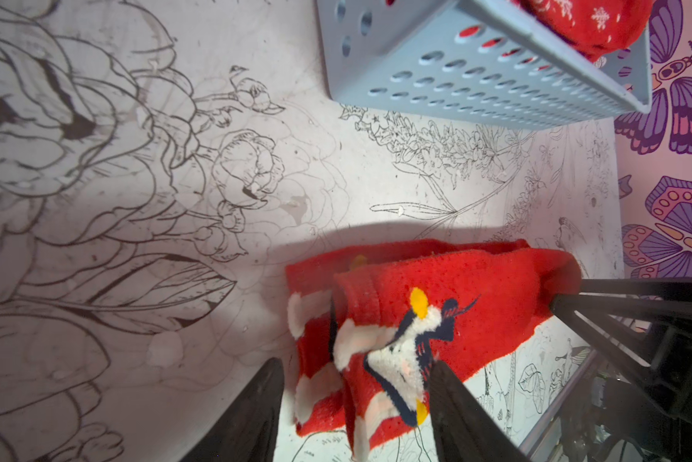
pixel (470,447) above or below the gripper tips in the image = below
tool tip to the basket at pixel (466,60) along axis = 58 mm
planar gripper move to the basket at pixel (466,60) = 44 mm to the right / 97 mm up
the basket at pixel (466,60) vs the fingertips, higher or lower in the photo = higher
